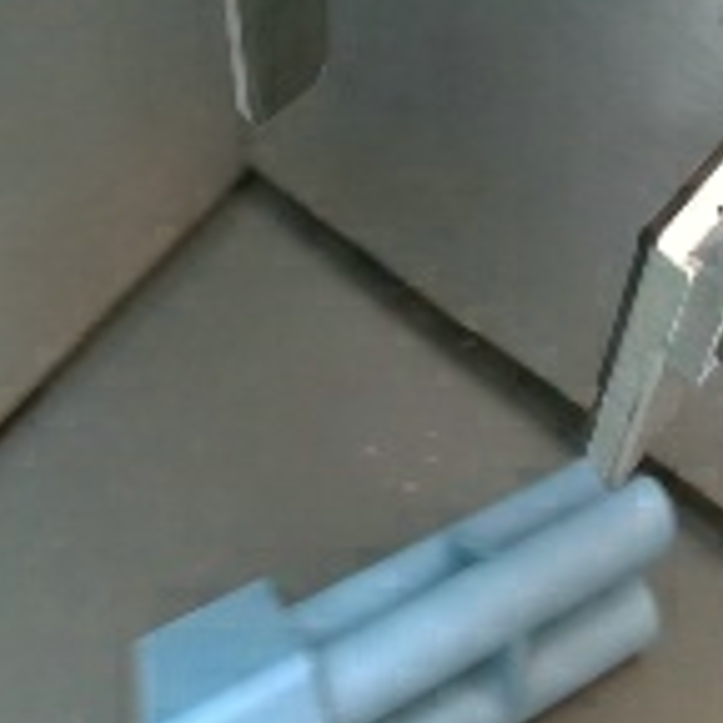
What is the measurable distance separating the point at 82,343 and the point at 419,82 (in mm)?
157

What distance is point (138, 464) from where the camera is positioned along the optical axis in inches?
11.49

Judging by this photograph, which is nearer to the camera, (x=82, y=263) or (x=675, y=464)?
(x=675, y=464)

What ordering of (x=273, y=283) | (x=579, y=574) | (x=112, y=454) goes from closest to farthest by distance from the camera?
(x=579, y=574) < (x=112, y=454) < (x=273, y=283)

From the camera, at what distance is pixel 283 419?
301mm

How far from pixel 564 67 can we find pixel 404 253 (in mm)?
82

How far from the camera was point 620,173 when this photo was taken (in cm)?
28.3

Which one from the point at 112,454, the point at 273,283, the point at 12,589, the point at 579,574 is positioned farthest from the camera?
the point at 273,283

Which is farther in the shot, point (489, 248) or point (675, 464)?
point (489, 248)

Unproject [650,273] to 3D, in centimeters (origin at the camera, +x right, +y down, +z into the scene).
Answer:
(4.1, -0.9, 11.1)

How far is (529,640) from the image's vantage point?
233 millimetres

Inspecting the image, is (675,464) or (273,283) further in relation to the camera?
(273,283)

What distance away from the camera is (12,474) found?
0.952 feet

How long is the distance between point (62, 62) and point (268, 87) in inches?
7.10

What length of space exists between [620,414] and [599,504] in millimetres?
105

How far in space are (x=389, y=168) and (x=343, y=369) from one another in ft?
0.215

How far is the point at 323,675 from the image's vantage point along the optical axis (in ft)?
0.635

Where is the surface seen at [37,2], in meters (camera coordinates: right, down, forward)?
(-0.123, -0.103, 0.304)

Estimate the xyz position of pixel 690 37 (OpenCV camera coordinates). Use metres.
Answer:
(0.115, -0.085, 0.273)

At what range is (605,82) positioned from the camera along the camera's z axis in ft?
0.938

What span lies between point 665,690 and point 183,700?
0.504ft

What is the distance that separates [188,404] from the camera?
12.00 inches

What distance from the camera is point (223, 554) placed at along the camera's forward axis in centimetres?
27.3
